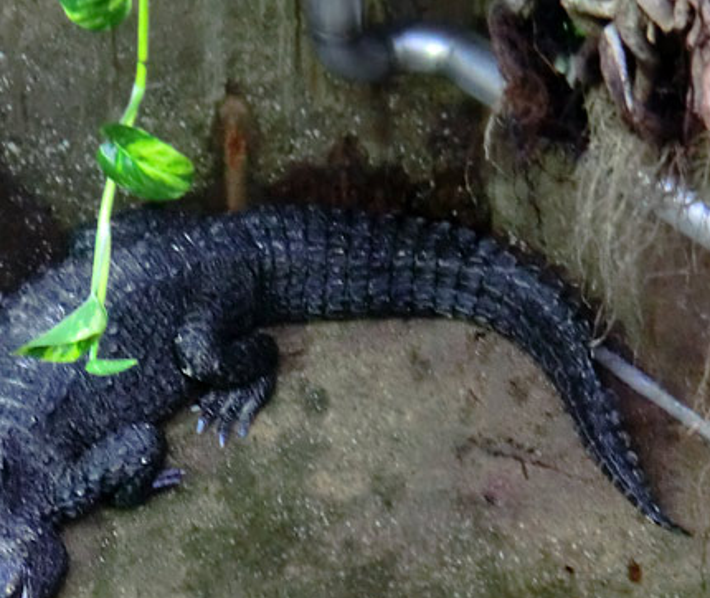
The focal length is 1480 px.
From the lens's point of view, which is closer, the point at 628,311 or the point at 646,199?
the point at 646,199

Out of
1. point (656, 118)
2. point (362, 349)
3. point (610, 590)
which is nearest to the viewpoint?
point (656, 118)

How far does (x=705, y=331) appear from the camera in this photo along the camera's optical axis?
9.97 ft

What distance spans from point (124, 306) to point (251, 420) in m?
0.39

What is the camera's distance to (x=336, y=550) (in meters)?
2.99

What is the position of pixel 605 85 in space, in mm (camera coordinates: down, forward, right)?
(-352, 2478, 410)

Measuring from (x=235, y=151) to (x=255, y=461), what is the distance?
0.76 metres

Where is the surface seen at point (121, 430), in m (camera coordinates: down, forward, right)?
(0.29, 3.20, -0.51)

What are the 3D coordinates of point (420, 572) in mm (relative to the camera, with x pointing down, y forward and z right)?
(542, 2939, 129)

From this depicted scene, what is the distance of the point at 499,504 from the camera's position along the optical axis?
3.07m

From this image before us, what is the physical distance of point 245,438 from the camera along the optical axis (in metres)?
3.27

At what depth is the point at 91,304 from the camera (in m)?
2.36

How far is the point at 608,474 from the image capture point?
310cm

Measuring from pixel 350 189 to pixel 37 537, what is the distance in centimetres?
118

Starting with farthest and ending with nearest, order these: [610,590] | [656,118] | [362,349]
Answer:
[362,349] → [610,590] → [656,118]

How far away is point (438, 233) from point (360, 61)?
19.3 inches

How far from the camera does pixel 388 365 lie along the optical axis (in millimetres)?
3424

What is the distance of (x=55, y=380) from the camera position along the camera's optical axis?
321 centimetres

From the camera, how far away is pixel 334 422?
129 inches

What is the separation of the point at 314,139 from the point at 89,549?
1.10 metres

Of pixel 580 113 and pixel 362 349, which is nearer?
pixel 580 113

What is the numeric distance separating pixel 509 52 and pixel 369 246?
3.06 ft
